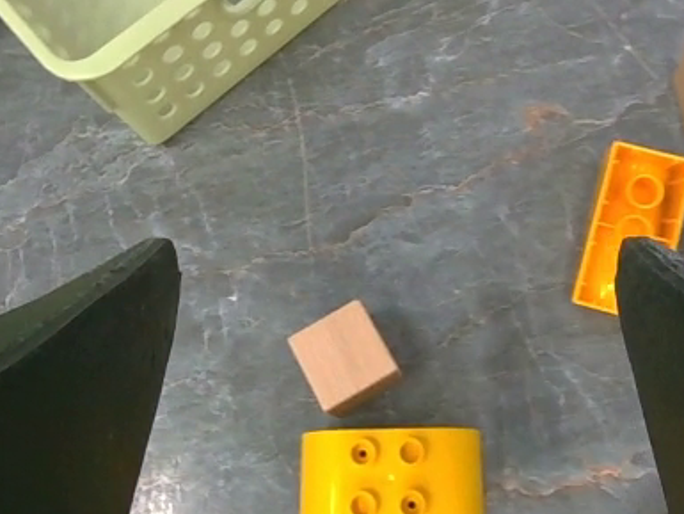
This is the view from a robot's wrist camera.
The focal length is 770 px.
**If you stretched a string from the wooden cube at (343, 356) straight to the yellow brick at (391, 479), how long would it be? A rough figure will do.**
They're about 5 cm apart.

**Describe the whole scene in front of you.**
A plain wooden cube sits on a dark grey, marble-patterned surface, with a yellow toy brick just below it and an orange one over to the right. Part of a pale green basket with round holes shows at the top left. Dark gripper fingers come in from the left and right edges.

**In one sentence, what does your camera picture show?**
It shows a wooden cube, toy bricks and part of a perforated basket on a grey marbled surface, seen between two dark gripper fingers.

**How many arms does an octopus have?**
An octopus has eight arms.

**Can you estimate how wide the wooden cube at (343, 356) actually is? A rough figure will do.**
About 3 cm across.

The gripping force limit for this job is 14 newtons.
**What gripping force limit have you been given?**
My gripping force limit is 14 newtons.

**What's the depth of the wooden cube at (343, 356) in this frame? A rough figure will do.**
Maybe 27 cm.

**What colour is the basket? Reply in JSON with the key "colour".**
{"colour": "pale green"}

